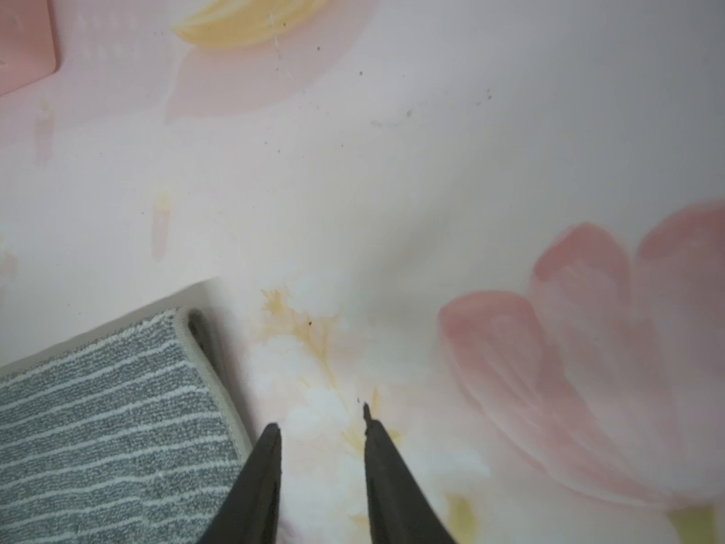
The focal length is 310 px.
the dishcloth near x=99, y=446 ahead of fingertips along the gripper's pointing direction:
5.4 cm.
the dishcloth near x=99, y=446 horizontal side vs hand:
Left.
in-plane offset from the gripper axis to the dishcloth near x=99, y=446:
Left: 13.3 cm; down: 8.2 cm.
